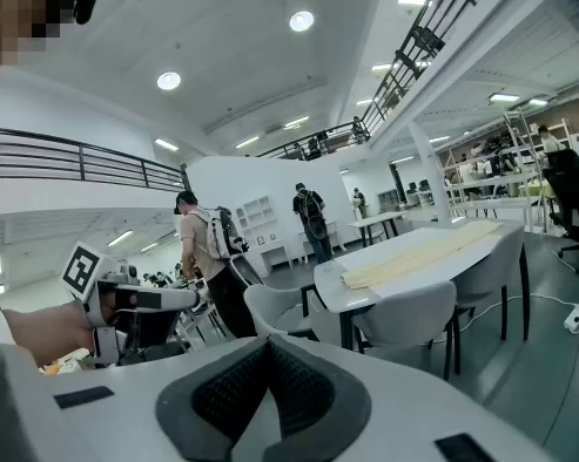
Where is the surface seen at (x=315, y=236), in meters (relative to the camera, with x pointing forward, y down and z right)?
(3.711, 0.107, 0.541)

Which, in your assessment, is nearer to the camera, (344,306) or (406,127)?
(344,306)

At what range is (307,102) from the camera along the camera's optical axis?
7.324 m

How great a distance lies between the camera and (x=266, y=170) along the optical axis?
448.9 centimetres

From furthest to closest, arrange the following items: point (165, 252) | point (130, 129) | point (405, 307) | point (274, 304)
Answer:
point (165, 252) > point (130, 129) > point (274, 304) > point (405, 307)

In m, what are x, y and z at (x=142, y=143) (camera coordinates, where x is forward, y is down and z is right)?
(3.424, -2.328, -3.638)

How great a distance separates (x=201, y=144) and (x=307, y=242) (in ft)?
19.133

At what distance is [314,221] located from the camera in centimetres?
369.7

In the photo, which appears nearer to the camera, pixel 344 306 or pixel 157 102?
pixel 344 306

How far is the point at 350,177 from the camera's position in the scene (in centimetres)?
683.0

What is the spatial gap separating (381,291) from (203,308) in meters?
1.958

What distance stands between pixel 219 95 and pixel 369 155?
5.692 m

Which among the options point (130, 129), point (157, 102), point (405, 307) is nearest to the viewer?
point (405, 307)

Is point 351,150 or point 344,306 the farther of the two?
point 351,150

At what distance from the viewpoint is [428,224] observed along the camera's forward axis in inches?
147.16

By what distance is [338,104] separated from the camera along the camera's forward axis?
679.2 cm

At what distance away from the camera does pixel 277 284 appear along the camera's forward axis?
11.161ft

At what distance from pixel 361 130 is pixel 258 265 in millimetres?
5927

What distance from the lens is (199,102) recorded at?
5102 millimetres

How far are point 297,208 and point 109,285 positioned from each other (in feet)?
12.635

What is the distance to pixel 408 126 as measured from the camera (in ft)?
11.360

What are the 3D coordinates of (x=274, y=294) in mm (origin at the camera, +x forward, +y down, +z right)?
(1082, 408, -94)

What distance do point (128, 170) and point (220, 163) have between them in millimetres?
2351
